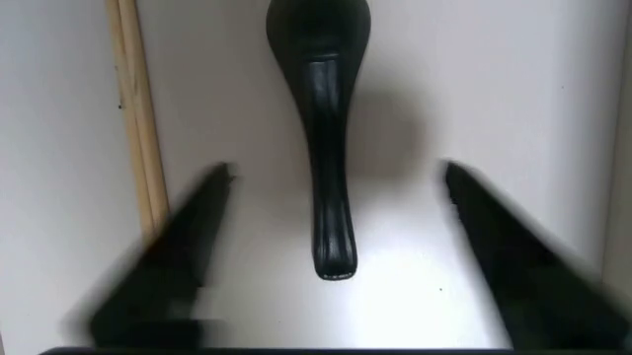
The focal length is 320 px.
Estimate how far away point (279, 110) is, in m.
0.170
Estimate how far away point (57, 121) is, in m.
0.176
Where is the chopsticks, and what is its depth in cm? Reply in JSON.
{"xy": [138, 128], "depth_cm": 17.4}
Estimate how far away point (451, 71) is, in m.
0.160
